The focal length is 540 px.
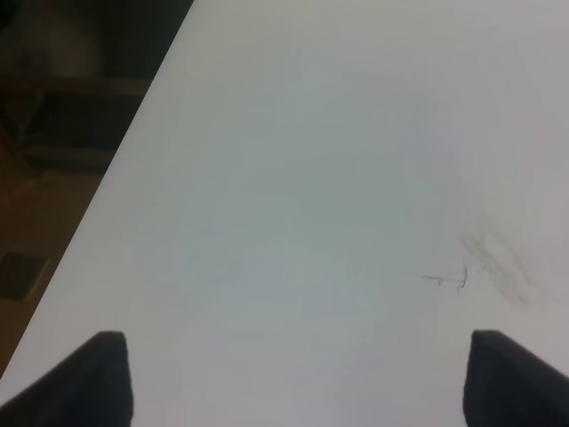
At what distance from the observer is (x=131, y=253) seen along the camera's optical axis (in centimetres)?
42.5

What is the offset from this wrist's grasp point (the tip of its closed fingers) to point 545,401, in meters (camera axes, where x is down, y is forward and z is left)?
(0.001, -0.033, -0.039)

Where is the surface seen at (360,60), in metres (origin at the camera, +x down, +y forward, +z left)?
(-0.155, 0.535, -0.070)

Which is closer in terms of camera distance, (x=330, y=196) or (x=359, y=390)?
(x=359, y=390)

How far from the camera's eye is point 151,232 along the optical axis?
43.4 centimetres

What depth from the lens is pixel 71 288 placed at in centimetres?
41.0

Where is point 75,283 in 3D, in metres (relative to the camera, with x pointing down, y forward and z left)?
(0.050, 0.412, 0.163)

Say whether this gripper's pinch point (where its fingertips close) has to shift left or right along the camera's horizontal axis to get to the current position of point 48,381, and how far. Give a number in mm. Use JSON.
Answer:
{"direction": "left", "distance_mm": 46}

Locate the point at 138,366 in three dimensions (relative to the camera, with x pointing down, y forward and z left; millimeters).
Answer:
(102, 371, 103)

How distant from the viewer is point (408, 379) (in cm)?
35.2

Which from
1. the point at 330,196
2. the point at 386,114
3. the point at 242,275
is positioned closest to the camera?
the point at 242,275

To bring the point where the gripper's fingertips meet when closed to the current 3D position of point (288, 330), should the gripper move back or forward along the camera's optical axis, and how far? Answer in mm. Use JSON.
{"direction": "forward", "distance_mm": 253}

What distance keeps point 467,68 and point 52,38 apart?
1.566 meters

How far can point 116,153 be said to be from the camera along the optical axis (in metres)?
0.487

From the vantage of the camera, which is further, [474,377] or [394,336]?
[394,336]

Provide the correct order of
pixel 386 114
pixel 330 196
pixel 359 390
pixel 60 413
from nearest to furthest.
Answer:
1. pixel 60 413
2. pixel 359 390
3. pixel 330 196
4. pixel 386 114

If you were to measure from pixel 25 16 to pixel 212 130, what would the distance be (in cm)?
152.6

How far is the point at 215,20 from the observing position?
0.590 metres

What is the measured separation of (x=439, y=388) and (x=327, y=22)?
392mm

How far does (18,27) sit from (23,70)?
0.133 meters

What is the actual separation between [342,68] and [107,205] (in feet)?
0.845

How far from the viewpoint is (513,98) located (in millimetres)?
489

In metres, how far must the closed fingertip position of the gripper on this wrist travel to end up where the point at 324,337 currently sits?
0.255

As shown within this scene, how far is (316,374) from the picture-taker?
0.358m

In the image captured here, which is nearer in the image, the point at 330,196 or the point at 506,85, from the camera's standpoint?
the point at 330,196

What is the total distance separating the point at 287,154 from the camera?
0.471 meters

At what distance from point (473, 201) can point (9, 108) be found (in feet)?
5.627
